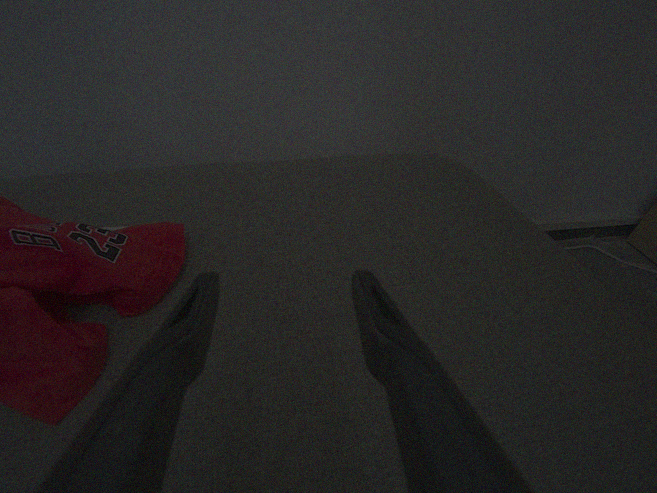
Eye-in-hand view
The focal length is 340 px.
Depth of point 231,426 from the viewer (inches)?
7.1 inches
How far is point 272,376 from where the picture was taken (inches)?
8.0 inches
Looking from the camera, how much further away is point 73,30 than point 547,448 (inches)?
8.6 inches
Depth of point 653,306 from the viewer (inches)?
31.9 inches
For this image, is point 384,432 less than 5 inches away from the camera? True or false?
false
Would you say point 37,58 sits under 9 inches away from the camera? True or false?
false
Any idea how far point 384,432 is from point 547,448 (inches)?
3.6 inches
